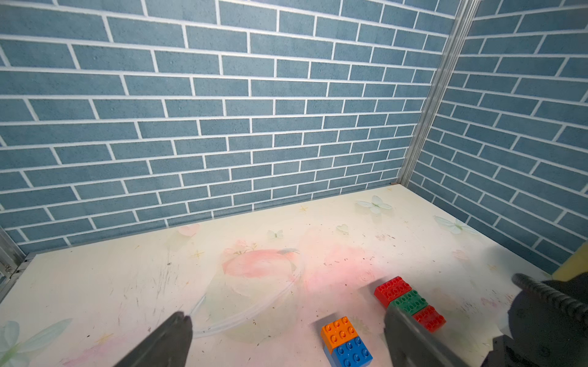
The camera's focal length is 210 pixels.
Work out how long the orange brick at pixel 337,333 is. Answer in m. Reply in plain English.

I'd guess 0.051m.

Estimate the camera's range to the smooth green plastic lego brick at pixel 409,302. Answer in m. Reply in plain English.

Roughly 0.364m from the viewpoint.

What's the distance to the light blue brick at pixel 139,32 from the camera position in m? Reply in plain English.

That's 0.365m.

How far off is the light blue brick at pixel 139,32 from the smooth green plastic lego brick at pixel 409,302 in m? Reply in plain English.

My estimate is 0.655m.

